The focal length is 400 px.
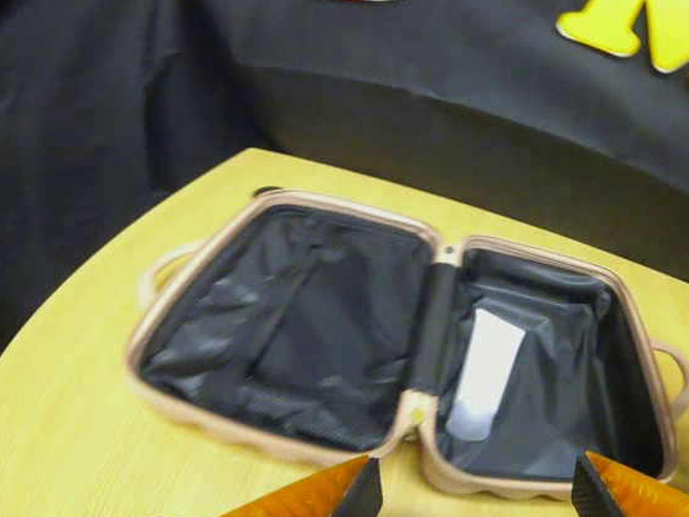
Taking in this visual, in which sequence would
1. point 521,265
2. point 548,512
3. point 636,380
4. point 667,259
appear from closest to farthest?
point 548,512 < point 636,380 < point 521,265 < point 667,259

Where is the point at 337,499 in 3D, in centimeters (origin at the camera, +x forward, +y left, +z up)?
(10.5, 0.9, -8.5)

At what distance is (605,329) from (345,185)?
43.6 centimetres

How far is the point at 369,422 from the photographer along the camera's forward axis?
243mm

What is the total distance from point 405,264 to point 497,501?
10.41 inches

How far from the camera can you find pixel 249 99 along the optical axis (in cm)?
61.2

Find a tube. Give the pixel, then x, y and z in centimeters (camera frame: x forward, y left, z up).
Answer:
(485, 392), at (30.0, -11.5, -13.0)

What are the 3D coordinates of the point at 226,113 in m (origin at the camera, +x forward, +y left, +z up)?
(0.644, 0.233, 0.288)

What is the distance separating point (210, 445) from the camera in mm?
259

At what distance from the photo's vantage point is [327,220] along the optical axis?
0.44 m

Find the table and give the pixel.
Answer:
(70, 419)

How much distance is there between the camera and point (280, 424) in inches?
9.32

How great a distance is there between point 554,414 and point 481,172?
0.40m

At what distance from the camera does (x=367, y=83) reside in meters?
0.53

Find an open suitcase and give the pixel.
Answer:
(294, 220)

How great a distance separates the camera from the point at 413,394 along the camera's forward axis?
9.72 inches

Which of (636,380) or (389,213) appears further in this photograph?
(389,213)

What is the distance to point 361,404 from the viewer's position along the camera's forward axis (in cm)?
25.6

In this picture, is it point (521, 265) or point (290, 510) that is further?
point (521, 265)

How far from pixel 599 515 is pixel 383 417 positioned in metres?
0.18
